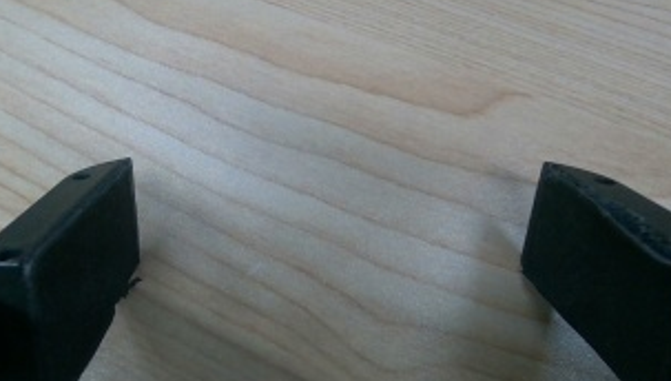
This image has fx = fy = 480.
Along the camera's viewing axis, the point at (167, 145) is 11 centimeters out.
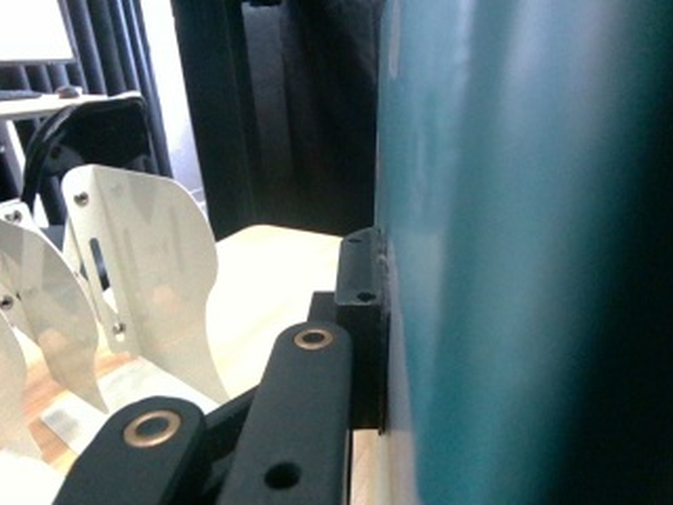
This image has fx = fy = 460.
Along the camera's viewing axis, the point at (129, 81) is 227 centimeters out.
